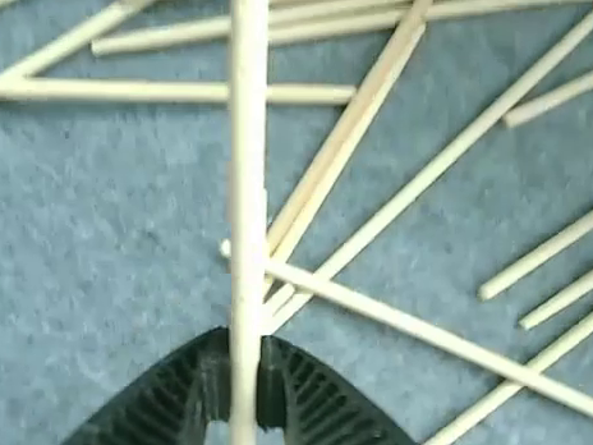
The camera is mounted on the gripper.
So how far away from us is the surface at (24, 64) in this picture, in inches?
8.3 in.
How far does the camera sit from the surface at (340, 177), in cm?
23.4 cm.
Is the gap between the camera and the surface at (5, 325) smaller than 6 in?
No.
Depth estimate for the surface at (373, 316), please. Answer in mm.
228 mm.
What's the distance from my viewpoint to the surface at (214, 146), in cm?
22.4 cm.
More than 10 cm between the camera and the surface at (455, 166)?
Yes.
